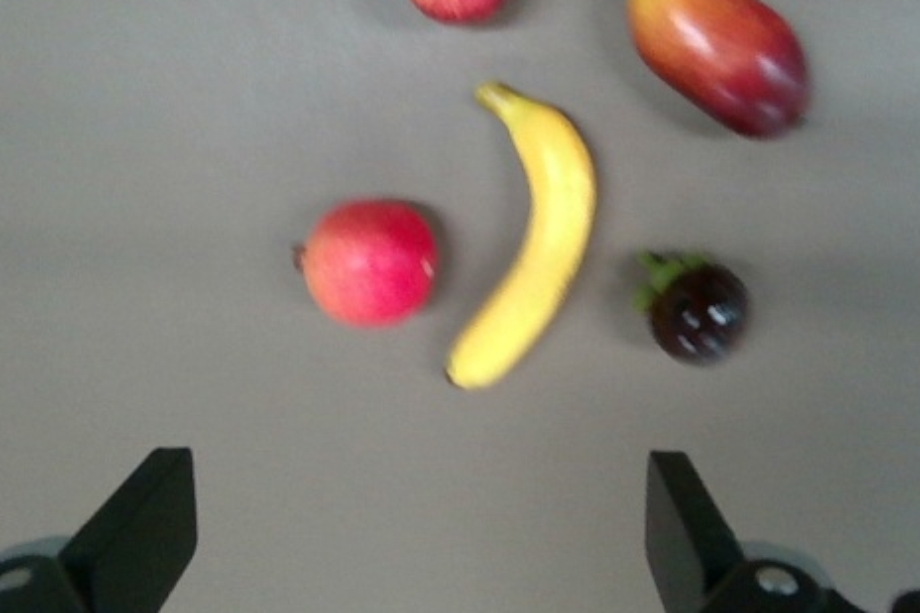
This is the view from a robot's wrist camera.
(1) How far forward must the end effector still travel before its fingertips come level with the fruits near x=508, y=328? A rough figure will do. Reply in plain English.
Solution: 12 inches along the approach axis.
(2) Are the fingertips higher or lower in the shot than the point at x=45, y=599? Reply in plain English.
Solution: The fingertips are higher in the shot.
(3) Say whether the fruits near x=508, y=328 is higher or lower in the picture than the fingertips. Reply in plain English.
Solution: The fruits near x=508, y=328 is higher in the picture.
